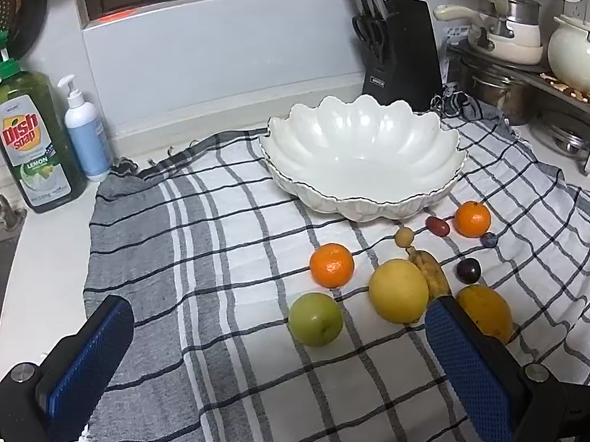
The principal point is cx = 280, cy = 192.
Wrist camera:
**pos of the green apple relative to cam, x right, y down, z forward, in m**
(0.032, 0.103, 0.285)

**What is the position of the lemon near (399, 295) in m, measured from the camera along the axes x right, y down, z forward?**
(0.107, 0.087, 0.291)

